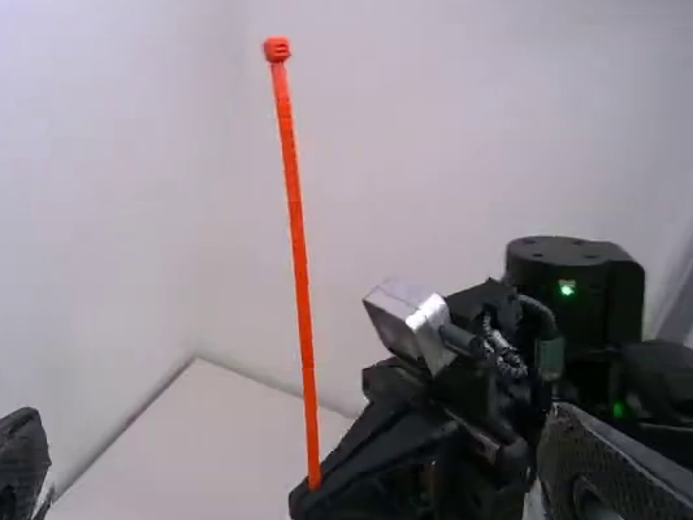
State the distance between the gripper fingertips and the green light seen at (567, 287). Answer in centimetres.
Roughly 23.0 centimeters
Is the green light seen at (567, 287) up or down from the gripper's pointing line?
Down
